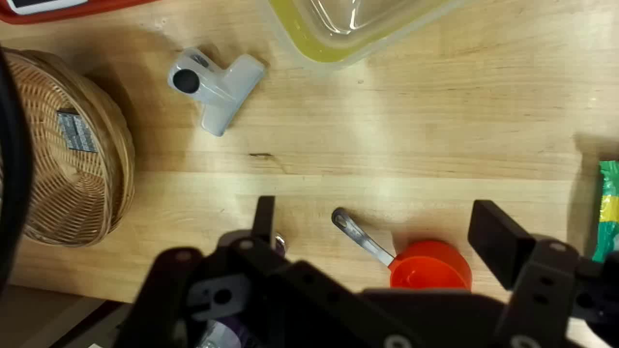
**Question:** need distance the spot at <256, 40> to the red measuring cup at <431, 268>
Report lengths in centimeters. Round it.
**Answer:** approx. 27 centimeters

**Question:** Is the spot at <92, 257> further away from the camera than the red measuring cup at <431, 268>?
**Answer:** yes

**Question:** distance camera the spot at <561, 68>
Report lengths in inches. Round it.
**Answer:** approx. 10 inches

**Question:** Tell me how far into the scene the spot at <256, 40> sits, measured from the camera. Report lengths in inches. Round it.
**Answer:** approx. 12 inches

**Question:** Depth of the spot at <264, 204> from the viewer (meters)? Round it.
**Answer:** approx. 0.15 meters

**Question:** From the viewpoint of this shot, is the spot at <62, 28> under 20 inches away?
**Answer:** yes

